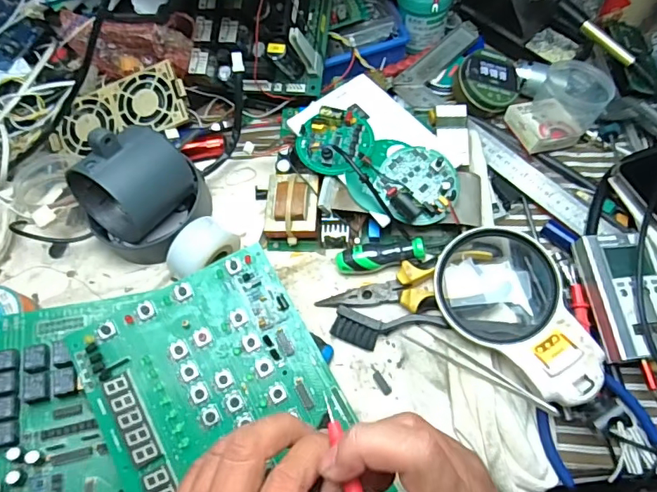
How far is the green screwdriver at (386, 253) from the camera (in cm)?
44.5
